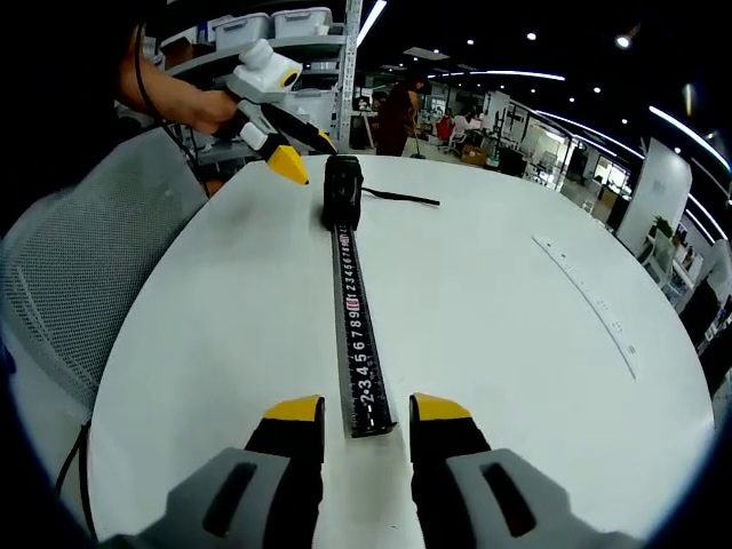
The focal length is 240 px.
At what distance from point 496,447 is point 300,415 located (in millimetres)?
131

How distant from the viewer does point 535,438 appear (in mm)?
117

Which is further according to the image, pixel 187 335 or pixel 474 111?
pixel 474 111

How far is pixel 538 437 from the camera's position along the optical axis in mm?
117

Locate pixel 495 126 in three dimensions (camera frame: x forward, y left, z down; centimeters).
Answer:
(408.8, -281.8, -350.9)

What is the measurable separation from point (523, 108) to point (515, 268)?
6436 millimetres

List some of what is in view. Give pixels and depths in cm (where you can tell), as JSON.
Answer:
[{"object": "case", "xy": [342, 190], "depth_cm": 26.1}, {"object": "blade", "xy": [357, 331], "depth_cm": 17.2}, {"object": "grey mesh chair", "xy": [69, 309]}]

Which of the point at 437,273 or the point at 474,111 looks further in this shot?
the point at 474,111

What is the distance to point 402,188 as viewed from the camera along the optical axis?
42.8cm

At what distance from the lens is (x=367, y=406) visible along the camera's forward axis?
5.05 inches

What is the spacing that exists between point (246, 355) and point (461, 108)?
6.548 meters

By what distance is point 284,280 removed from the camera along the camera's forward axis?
0.718 ft

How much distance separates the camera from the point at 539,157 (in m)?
3.932

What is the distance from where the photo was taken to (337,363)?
0.530 ft

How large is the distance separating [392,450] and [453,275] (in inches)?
7.18

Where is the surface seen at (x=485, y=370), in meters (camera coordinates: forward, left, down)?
(0.163, -0.089, 0.068)

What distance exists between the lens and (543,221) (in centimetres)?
42.2

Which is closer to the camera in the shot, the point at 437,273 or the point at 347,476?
the point at 347,476
